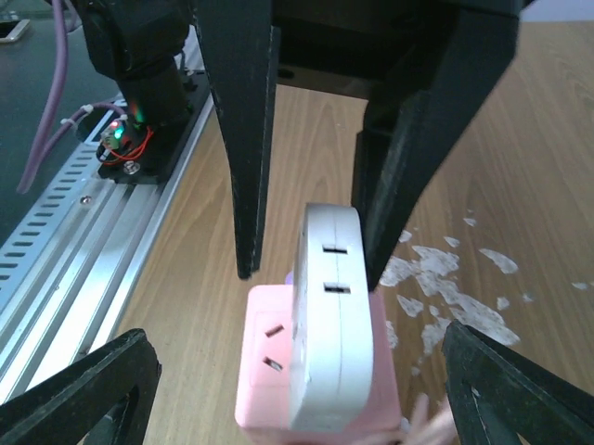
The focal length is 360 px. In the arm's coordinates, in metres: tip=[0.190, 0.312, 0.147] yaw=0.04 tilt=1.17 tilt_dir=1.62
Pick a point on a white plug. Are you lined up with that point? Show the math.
White plug: pixel (330, 371)
Spot straight below the gripper: (300, 348)
Gap right in the image: about 0.008 m
Gap up in the image: about -0.008 m
Image right, in the arm's axes = (cos(yaw), sin(yaw)) = (cos(0.04), sin(0.04)) = (0.999, 0.040)
Image up, in the arm's axes = (-sin(yaw), cos(yaw)) = (-0.040, 0.999)
Move = gap right * image right + gap up * image up = 0.008 * (0.999, 0.040) + (-0.008) * (-0.040, 0.999) = (0.008, -0.008) m
Target = tip + move = (0.190, 0.312) + (0.008, -0.008) = (0.198, 0.304) m
Length of the move = sqrt(0.008^2 + (-0.008)^2) = 0.011 m
Lined up (within 0.02 m)? 0.011 < 0.02, so yes
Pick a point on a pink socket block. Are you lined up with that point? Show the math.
Pink socket block: pixel (263, 388)
Spot straight below the gripper: (300, 348)
Gap right in the image: about -0.015 m
Gap up in the image: about 0.004 m
Image right, in the arm's axes = (cos(yaw), sin(yaw)) = (cos(0.04), sin(0.04)) = (0.999, 0.040)
Image up, in the arm's axes = (-sin(yaw), cos(yaw)) = (-0.040, 0.999)
Move = gap right * image right + gap up * image up = -0.015 * (0.999, 0.040) + 0.004 * (-0.040, 0.999) = (-0.015, 0.003) m
Target = tip + move = (0.190, 0.312) + (-0.015, 0.003) = (0.175, 0.315) m
Length of the move = sqrt((-0.015)^2 + 0.003^2) = 0.015 m
Lined up (within 0.02 m)? 0.015 < 0.02, so yes
